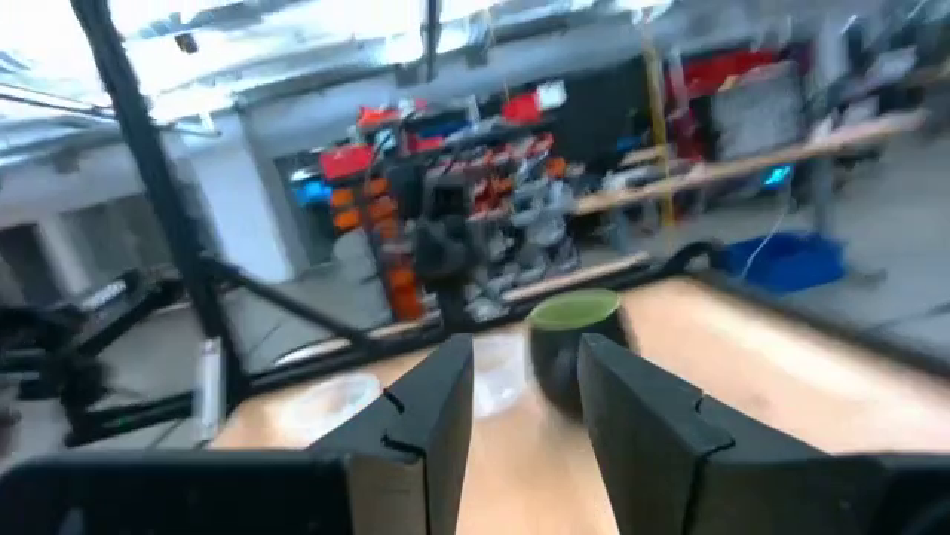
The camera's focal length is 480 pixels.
### Along the direction of approach, how far does the green mug at [585, 311] lie ahead of the tips?
11.5 in

### Quick one: lateral offset from the jaws to the green mug at [585, 311]?
3.3 in right

